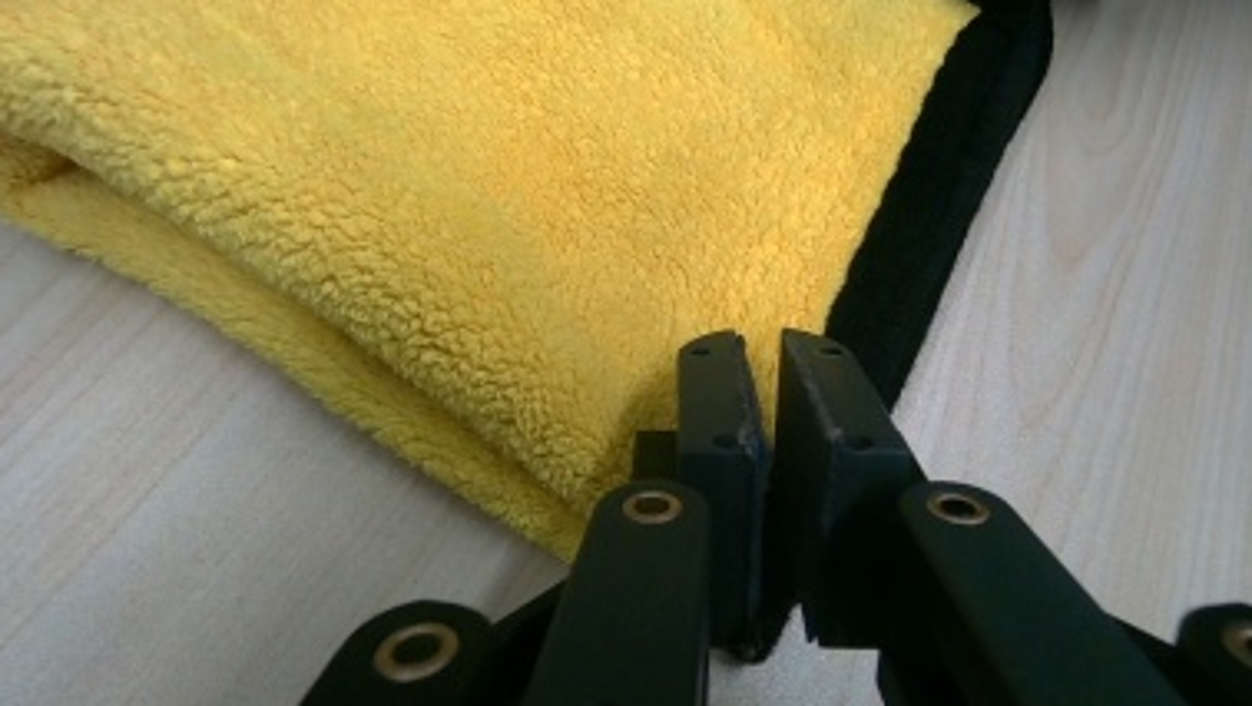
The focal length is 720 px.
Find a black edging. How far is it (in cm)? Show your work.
Location: (991, 74)
Endpoints: (898, 168), (979, 205)
Size in the image = sqrt((979 - 898)^2 + (205 - 168)^2) = 89 px
Real size: about 2.0 cm
Distance from the camera = focal length * real size / size in the image = 720 * 2.0 / 89 = 16.2 cm
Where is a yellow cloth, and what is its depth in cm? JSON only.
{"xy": [478, 167], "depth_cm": 10.5}
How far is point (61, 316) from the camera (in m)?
0.110
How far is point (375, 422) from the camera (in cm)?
9.8
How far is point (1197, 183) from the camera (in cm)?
18.0
